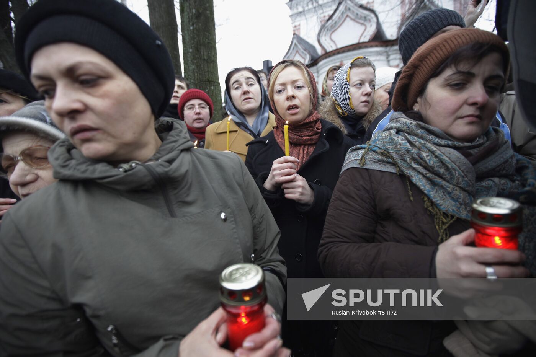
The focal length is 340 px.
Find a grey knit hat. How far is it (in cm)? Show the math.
Pixel: (425, 29)
Edge pixels: (398, 48), (455, 11)
Apparent size = √((455 − 398)² + (48 − 11)²) = 68 px
Physical size ≈ 22.2 cm
Depth = focal length × physical size / apparent size = 340 × 22.2 / 68 = 111.0 cm
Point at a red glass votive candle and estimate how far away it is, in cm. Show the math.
Pixel: (243, 301)
Edge pixels: (241, 345), (244, 263)
Apparent size = √((244 − 241)² + (345 − 263)²) = 82 px
Physical size ≈ 11.4 cm
Depth = focal length × physical size / apparent size = 340 × 11.4 / 82 = 47.3 cm
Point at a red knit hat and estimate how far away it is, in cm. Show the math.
Pixel: (194, 96)
Edge pixels: (178, 103), (209, 98)
Apparent size = √((209 − 178)² + (103 − 98)²) = 31 px
Physical size ≈ 17.9 cm
Depth = focal length × physical size / apparent size = 340 × 17.9 / 31 = 196.3 cm
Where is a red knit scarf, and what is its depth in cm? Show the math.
Pixel: (300, 130)
Edge pixels: (297, 168), (308, 69)
Apparent size = √((308 − 297)² + (168 − 69)²) = 100 px
Physical size ≈ 33.7 cm
Depth = focal length × physical size / apparent size = 340 × 33.7 / 100 = 114.6 cm
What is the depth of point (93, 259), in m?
0.55
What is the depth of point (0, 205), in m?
0.91
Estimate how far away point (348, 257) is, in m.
0.74
